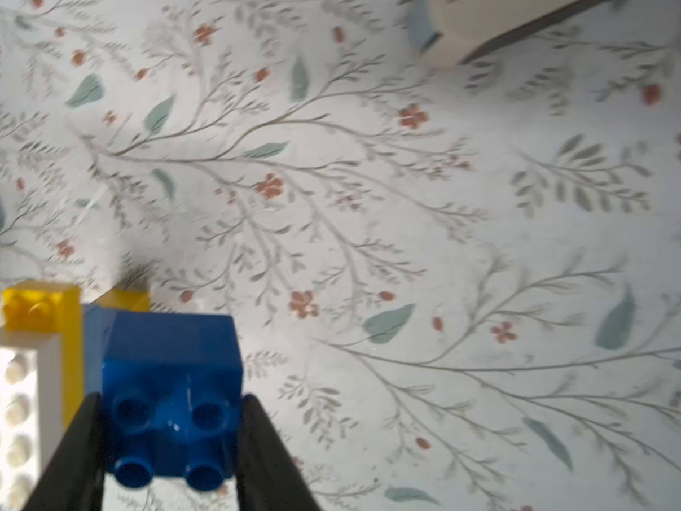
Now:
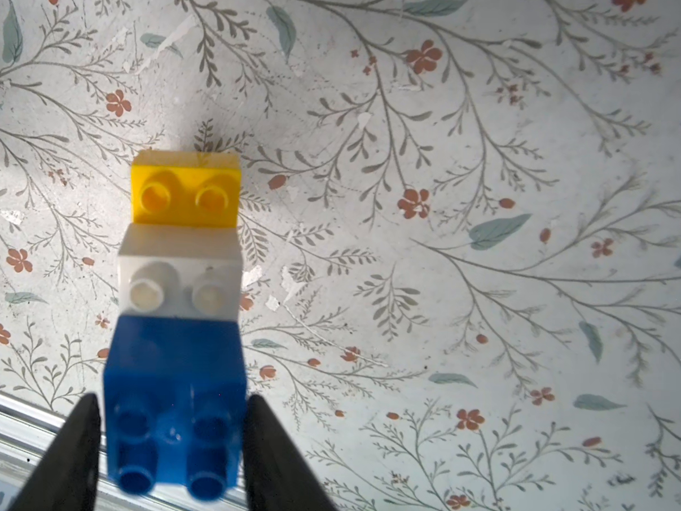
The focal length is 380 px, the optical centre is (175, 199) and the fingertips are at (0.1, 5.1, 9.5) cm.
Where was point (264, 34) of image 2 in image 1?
[153, 187]
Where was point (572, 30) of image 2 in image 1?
[378, 148]
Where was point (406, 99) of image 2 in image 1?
[267, 218]
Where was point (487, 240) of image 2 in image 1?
[383, 333]
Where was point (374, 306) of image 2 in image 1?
[300, 410]
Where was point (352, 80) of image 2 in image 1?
[222, 210]
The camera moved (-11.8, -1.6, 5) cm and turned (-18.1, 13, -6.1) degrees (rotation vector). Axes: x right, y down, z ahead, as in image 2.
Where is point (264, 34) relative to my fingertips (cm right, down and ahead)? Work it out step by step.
In image 1: (153, 187)
Lens distortion: small
Corrected for the turn = (153, 187) rotated by (18.1, -13, 6.1) degrees = (67, 50)
Shift in x = 67 - 264 = -197 px
Pixels from centre = 67 - 175 = -108 px
Depth = (focal length × move right - pixels from centre × move ahead) / shift = (380 × (-11.8) - (-108) × 5) / (-197) = (-4484 - (-540)) / (-197) = -3944 / (-197) = 20.0 cm
Right of the camera ≈ 4.7 cm
Down from the camera ≈ -8.1 cm
Offset = (right, down, depth) - fingertips = (4.7, -8.1, 20.0) - (0.1, 5.1, 9.5) = (4.6, -13.2, 10.5) cm
Would the fingertips close on that exact spot? no
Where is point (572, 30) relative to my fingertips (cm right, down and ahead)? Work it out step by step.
In image 1: (378, 148)
Lens distortion: small
Corrected for the turn = (378, 148) rotated by (18.1, -13, 6.1) degrees = (300, 45)
Shift in x = 300 - 572 = -272 px
Pixels from centre = 300 - 175 = 125 px
Depth = (focal length × move right - pixels from centre × move ahead) / shift = (380 × (-11.8) - 125 × 5) / (-272) = (-4484 - 625) / (-272) = -5109 / (-272) = 18.8 cm
Right of the camera ≈ 19.7 cm
Down from the camera ≈ -7.8 cm
Offset = (right, down, depth) - fingertips = (19.7, -7.8, 18.8) - (0.1, 5.1, 9.5) = (19.6, -12.9, 9.3) cm
Would the fingertips close on that exact spot? no
